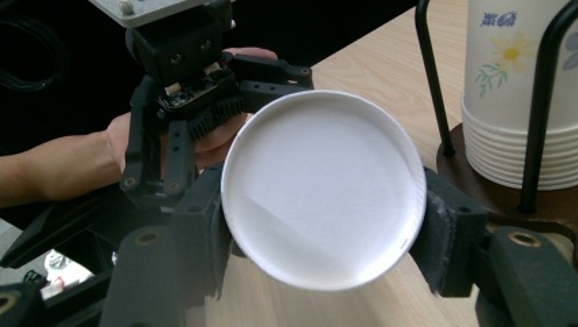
[request] How wide does the paper cup at column 321, row 195 measure? Answer in centimeters.
[reply] 5.3
[request] Let me know the depth of the paper cup at column 321, row 195. Answer in centimeters.
[reply] 7.9
